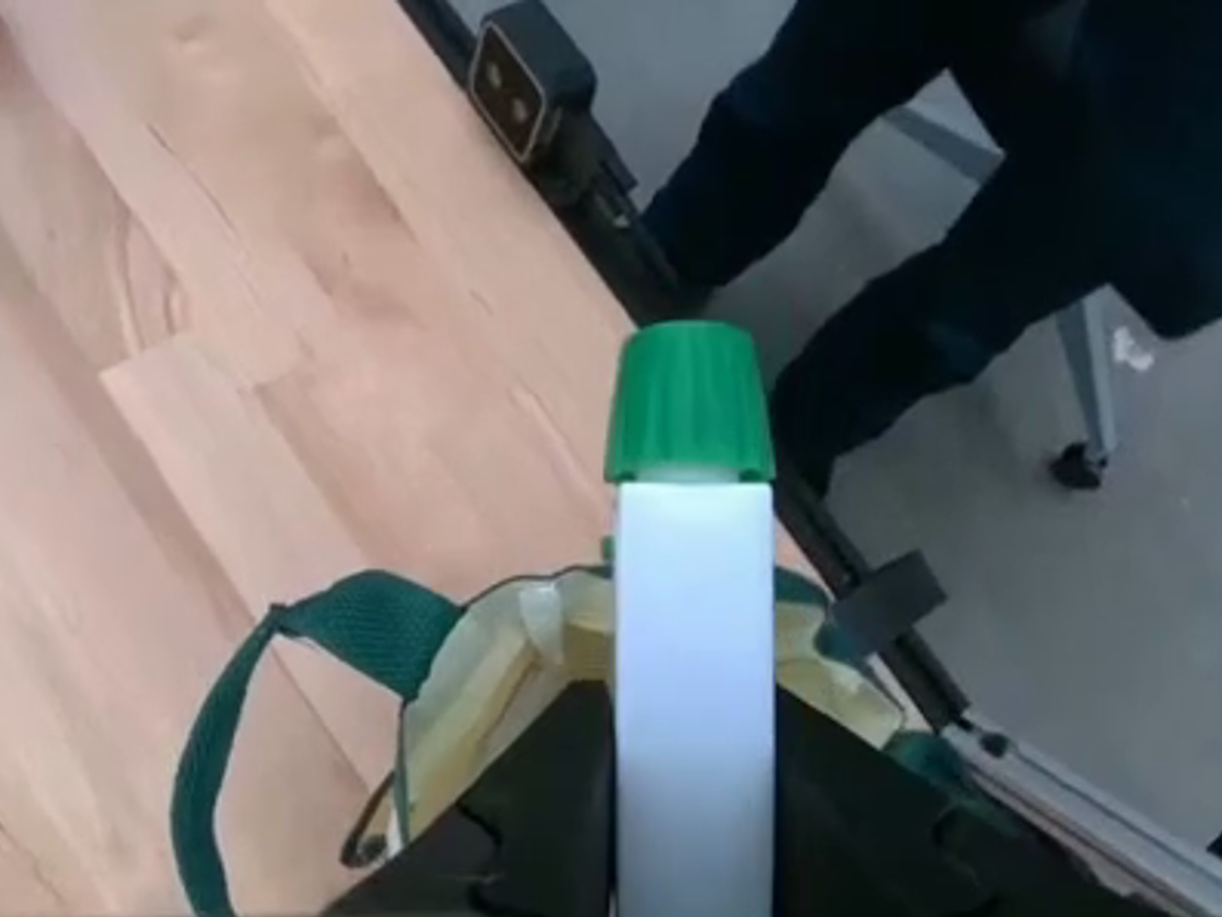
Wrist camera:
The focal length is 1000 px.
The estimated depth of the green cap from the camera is 9 centimetres.
